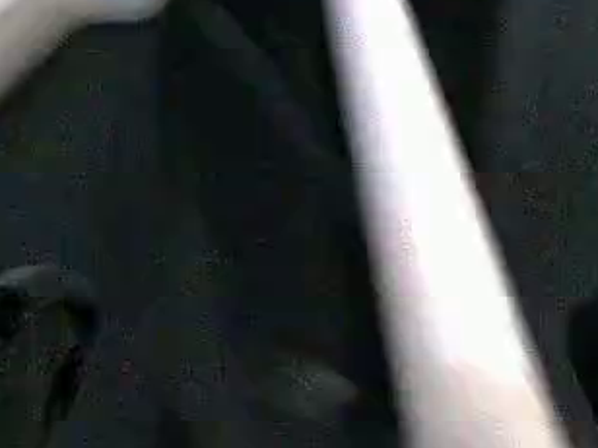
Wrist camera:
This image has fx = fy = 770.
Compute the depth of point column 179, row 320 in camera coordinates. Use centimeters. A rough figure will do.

20 cm

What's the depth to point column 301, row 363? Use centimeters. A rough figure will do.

20 cm

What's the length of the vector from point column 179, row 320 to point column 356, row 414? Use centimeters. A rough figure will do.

5 cm

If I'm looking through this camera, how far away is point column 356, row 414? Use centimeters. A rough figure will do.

20 cm

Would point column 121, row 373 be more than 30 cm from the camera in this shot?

nope

